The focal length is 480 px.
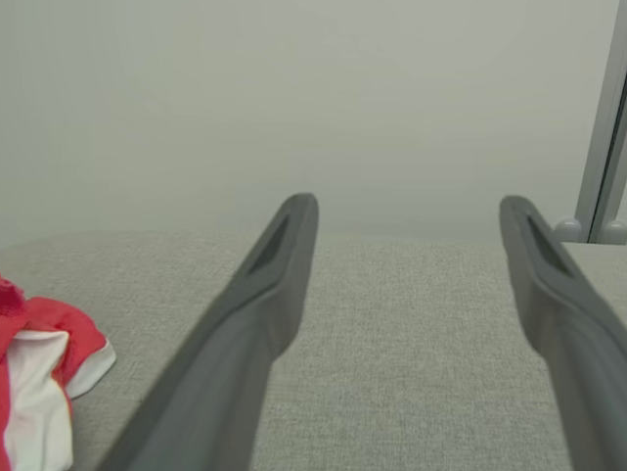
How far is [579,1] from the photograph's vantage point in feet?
1.672

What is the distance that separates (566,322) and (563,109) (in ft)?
2.015

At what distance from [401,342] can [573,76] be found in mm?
469

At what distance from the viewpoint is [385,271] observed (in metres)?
0.369

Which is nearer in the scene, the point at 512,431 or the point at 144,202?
the point at 512,431

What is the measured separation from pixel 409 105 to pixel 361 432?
474mm

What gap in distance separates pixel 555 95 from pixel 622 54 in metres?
0.100

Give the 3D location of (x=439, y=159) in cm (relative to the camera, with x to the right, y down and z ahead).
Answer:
(17.5, -10.5, 65.0)

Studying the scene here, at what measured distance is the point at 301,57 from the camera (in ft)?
2.035

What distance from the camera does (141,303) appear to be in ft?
1.175

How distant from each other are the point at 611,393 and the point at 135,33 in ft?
2.317

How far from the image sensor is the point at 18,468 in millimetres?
225

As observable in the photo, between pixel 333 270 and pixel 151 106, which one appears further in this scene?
pixel 151 106

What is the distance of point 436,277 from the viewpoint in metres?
0.358

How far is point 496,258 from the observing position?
38.5cm

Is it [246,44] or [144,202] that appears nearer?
[246,44]

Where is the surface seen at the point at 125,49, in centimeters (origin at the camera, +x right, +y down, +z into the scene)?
(-24.2, -24.3, 66.4)

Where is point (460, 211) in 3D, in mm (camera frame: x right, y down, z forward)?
(214, -32, 684)

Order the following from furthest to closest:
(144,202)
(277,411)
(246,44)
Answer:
(144,202)
(246,44)
(277,411)

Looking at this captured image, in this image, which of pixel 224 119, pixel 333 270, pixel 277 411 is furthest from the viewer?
pixel 224 119

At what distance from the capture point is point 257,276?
8.5cm

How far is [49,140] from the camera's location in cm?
75.6
